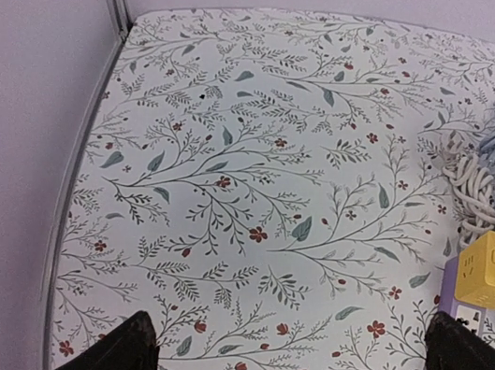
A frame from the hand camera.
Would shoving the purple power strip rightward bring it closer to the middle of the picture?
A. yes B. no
B.
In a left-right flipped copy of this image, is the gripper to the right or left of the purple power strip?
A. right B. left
A.
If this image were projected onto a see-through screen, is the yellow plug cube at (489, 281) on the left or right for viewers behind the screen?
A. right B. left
B.
